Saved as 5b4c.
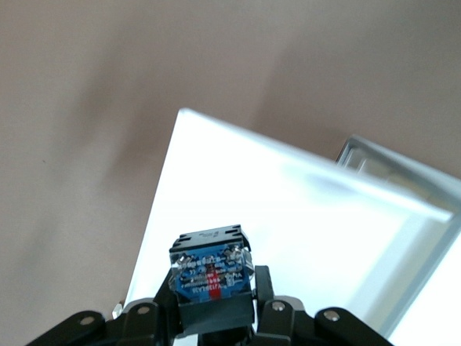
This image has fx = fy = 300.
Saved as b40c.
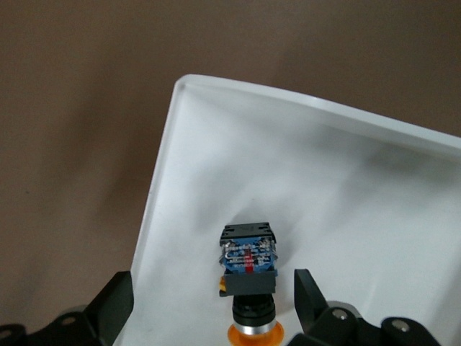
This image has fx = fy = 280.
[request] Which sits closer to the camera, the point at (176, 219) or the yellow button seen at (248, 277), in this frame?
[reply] the yellow button seen at (248, 277)
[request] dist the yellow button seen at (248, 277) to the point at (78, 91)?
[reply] 361 millimetres
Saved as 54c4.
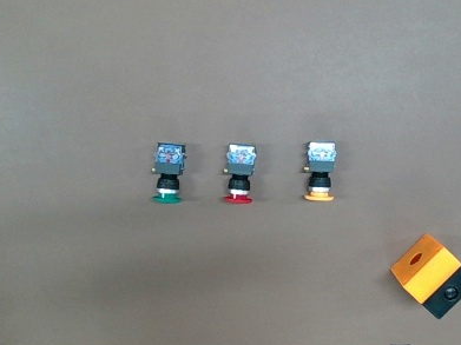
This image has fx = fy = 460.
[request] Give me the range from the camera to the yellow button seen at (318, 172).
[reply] 591 millimetres
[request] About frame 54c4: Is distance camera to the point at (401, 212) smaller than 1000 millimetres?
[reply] yep
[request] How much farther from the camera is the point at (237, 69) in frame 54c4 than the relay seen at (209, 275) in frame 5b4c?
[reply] 477 millimetres
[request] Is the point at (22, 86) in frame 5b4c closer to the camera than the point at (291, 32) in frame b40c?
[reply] nope
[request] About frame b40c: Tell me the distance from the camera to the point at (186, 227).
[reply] 247 millimetres
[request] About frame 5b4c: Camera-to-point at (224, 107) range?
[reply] 471 millimetres
